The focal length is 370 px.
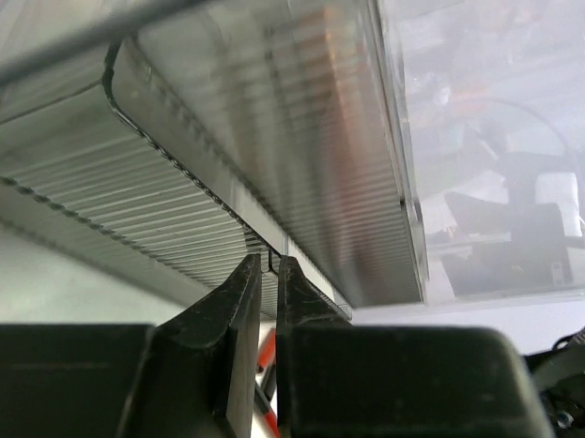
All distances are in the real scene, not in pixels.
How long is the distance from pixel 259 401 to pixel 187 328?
0.939ft

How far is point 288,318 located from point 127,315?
0.512ft

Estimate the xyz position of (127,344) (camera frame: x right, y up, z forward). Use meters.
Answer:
(-0.017, -0.013, 0.037)

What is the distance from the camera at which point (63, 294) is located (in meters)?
0.169

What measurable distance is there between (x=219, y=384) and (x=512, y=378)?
5.1 cm

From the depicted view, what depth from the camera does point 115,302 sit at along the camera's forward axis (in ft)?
0.650

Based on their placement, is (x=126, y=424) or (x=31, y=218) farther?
(x=31, y=218)

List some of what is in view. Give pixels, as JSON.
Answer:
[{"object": "dark drawer", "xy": [273, 134]}]

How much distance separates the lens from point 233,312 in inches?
3.44

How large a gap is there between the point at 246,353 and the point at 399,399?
8.3 cm

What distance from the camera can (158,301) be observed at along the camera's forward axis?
231 millimetres

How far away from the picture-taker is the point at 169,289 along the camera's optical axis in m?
0.230

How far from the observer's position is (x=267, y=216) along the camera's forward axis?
175mm

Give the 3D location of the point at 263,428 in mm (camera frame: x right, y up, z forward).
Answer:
(-27, -192, 333)

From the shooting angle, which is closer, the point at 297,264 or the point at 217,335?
the point at 217,335

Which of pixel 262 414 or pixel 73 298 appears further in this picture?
pixel 262 414

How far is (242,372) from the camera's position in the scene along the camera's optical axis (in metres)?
0.098

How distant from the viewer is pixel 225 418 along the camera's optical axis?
75mm
